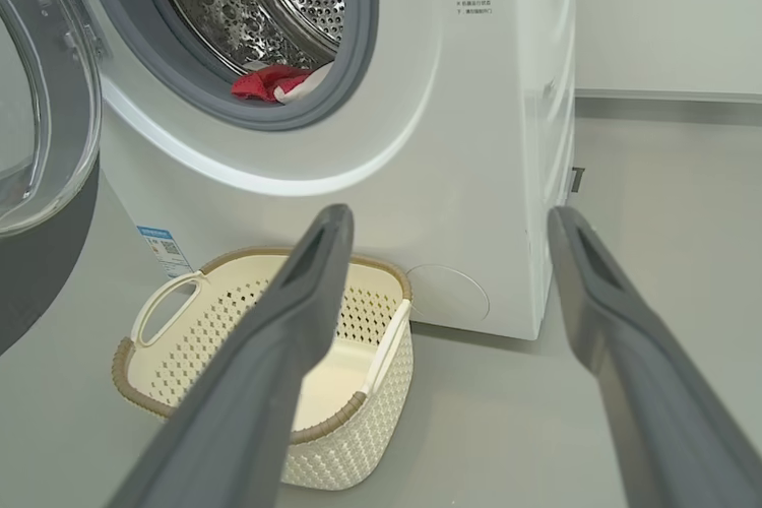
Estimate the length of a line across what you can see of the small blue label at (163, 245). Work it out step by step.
Real size ≈ 8.3 cm
Edges: (151, 227), (182, 274)
Apparent size = √((182 - 151)² + (274 - 227)²) = 56 px
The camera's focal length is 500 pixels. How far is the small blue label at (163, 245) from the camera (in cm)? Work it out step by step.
Distance = focal length × real size / apparent size = 500 × 8.3 / 56 = 74.1 cm
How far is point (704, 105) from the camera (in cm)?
105.0
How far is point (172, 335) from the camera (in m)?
0.566
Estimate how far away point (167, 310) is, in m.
0.572
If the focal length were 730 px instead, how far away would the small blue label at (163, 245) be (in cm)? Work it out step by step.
Distance = focal length × real size / apparent size = 730 × 8.3 / 56 = 108.2 cm
